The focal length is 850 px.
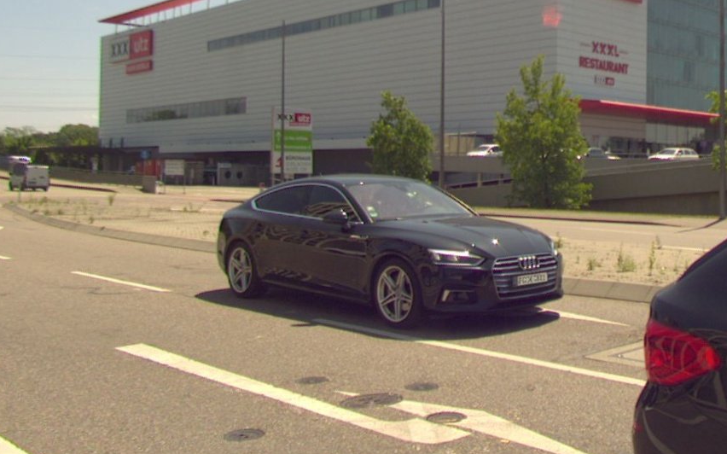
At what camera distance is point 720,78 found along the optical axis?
28.4 meters

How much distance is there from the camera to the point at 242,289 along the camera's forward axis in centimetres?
1013

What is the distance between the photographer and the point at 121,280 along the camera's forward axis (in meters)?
12.4

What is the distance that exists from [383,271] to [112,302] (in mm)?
3751

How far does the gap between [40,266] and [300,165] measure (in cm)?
4385

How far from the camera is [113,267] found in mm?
14245

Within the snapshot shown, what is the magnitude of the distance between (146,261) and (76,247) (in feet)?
13.2

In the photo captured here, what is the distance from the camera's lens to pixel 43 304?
10.1 metres

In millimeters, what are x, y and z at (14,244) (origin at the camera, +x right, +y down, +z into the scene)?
(-7206, 292, 19629)

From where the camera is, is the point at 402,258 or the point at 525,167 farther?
the point at 525,167

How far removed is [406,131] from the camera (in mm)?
50230

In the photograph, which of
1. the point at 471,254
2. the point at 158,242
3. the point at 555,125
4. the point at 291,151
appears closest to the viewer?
the point at 471,254

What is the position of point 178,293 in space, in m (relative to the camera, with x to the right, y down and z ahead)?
(-2.11, 0.75, 10.69)

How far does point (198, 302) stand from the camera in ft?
33.5

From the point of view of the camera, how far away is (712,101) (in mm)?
33776

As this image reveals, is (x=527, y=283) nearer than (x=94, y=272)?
Yes

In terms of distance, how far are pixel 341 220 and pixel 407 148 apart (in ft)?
139

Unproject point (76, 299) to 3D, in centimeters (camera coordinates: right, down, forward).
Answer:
(-321, 78, 1060)

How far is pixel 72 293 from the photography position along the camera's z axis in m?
11.0

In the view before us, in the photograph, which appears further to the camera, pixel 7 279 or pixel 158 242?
pixel 158 242

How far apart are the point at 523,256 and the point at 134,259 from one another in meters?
9.44

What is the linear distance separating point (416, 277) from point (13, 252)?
12076 mm

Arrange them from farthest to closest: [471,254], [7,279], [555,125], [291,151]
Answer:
[291,151] → [555,125] → [7,279] → [471,254]
